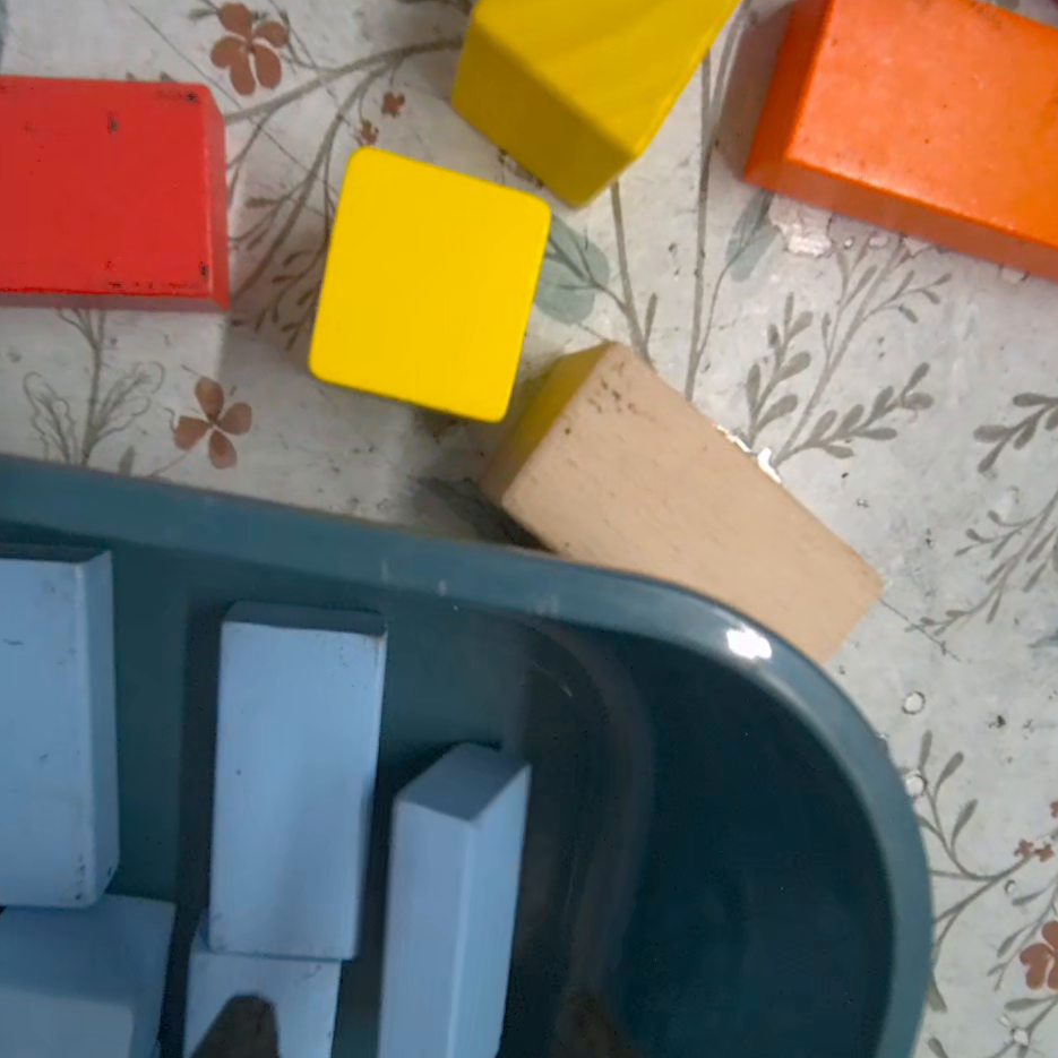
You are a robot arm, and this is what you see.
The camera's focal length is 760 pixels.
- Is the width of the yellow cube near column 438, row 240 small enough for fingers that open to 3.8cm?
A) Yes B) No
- A
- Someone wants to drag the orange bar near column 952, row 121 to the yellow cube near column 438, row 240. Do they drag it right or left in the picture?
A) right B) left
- B
